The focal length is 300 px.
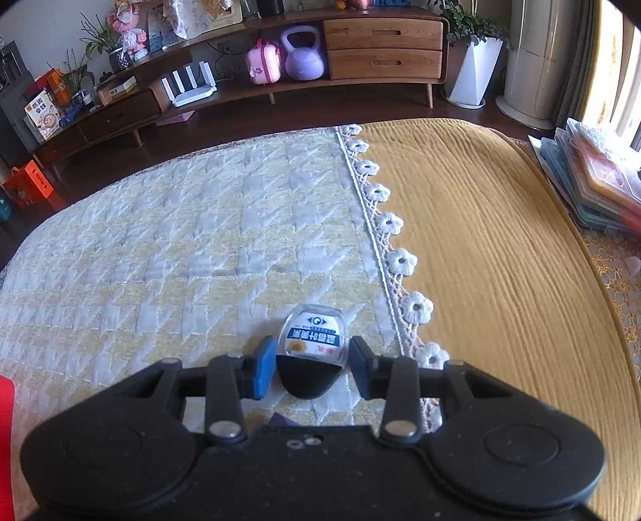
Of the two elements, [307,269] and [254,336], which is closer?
[254,336]

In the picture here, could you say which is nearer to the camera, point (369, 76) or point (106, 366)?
point (106, 366)

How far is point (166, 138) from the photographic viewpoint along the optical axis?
1.370 m

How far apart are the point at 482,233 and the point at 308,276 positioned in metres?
0.134

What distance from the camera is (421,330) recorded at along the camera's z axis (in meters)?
0.168

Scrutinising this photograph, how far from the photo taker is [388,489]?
1.59 inches

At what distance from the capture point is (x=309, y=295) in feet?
0.625

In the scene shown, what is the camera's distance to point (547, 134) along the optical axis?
100.7cm

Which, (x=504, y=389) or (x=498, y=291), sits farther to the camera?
(x=498, y=291)

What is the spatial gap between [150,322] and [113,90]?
160.8cm

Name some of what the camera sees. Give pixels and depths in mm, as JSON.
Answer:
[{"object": "pink case", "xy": [263, 64], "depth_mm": 1048}, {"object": "mustard ribbed cover", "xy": [500, 261], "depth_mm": 184}, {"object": "long curved wooden sideboard", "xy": [384, 48], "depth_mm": 949}, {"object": "lilac kettlebell", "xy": [303, 52], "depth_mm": 1009}, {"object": "white router", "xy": [196, 91], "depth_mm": 1231}]

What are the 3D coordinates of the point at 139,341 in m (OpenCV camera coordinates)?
(-0.128, 0.049, 0.188)

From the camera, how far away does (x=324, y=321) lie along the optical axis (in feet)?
0.489

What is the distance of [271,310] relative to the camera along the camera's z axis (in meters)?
0.188

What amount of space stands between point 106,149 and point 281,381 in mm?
2103

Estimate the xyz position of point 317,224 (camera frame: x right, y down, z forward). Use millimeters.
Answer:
(2, -37, 221)

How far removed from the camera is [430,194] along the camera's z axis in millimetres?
226

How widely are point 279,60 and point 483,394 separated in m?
1.414
